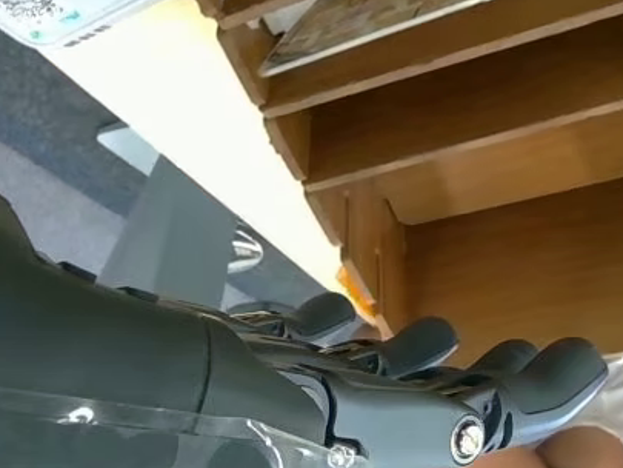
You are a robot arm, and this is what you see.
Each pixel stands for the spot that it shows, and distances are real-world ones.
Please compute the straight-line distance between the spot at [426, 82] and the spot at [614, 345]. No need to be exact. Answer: about 10 centimeters
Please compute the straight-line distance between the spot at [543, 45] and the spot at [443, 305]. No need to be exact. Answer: about 10 centimeters
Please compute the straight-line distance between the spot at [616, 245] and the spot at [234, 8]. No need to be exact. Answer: about 15 centimeters
